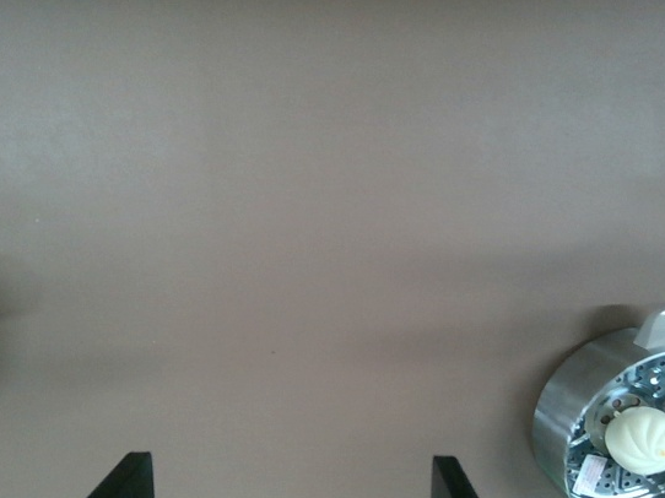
Do you see a perforated steamer basket anywhere? True or false? Answer: True.
